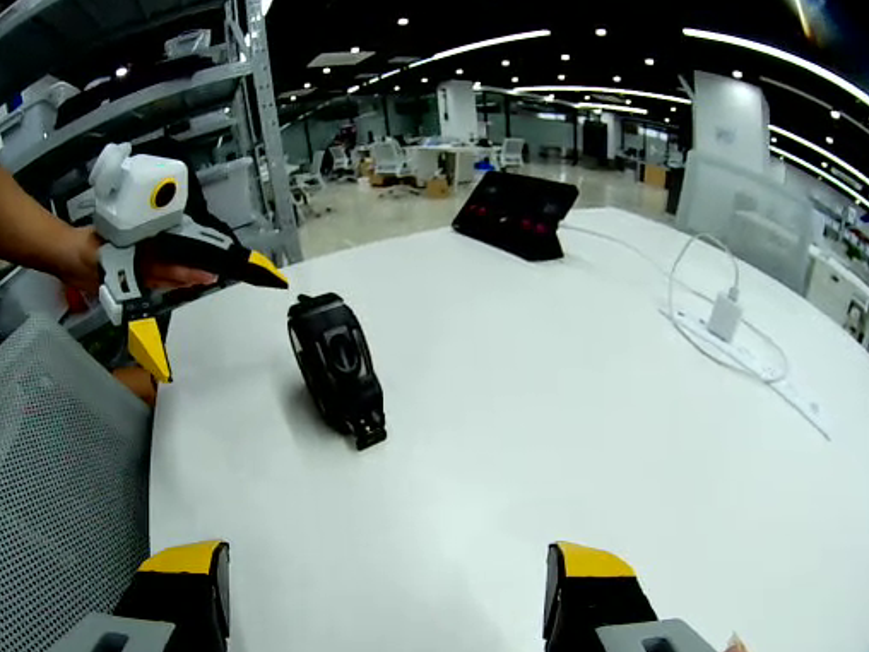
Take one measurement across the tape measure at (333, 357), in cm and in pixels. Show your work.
True span ≈ 11.1 cm
Endpoints: (313, 296), (364, 448)
Apparent span = √((364 − 313)² + (448 − 296)²) = 160 px
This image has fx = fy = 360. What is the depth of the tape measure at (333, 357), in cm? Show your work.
Distance = focal length × true span / apparent span = 360 × 11.1 / 160 = 25.0 cm
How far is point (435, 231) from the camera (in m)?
0.618
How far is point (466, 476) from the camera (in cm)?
22.0
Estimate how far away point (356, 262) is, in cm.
52.0
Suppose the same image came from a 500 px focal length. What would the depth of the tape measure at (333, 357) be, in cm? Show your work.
Distance = focal length × true span / apparent span = 500 × 11.1 / 160 = 34.7 cm
